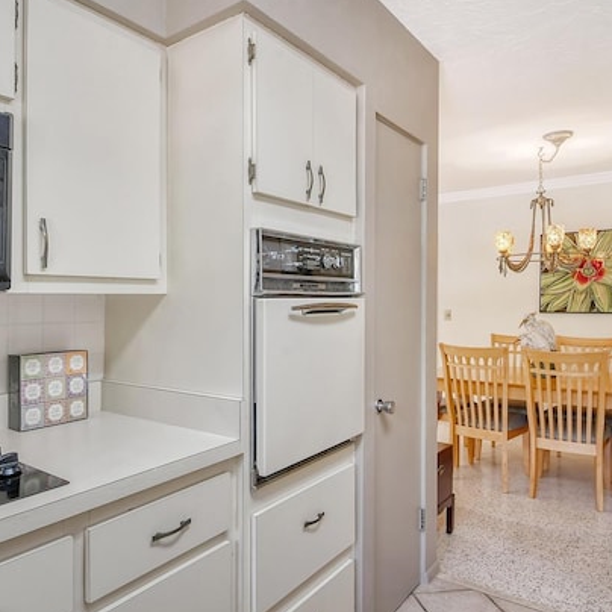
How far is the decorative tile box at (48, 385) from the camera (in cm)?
160.6
